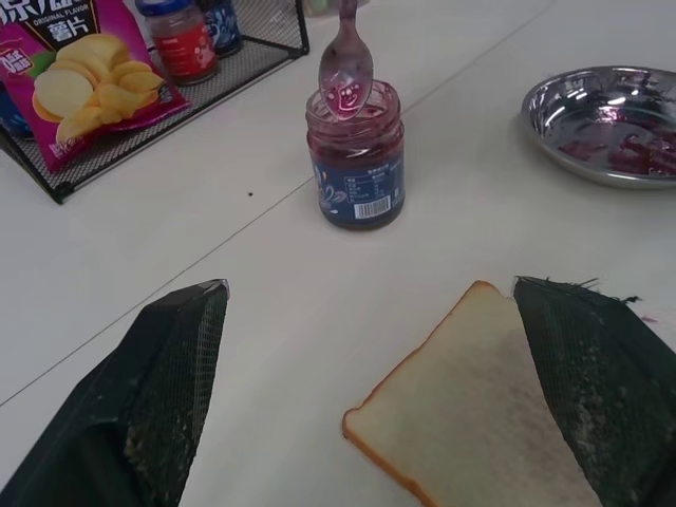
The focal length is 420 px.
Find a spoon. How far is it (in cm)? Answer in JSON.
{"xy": [345, 64], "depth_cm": 20.8}
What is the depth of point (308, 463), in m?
0.185
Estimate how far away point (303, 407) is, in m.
0.203
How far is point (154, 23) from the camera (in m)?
0.399
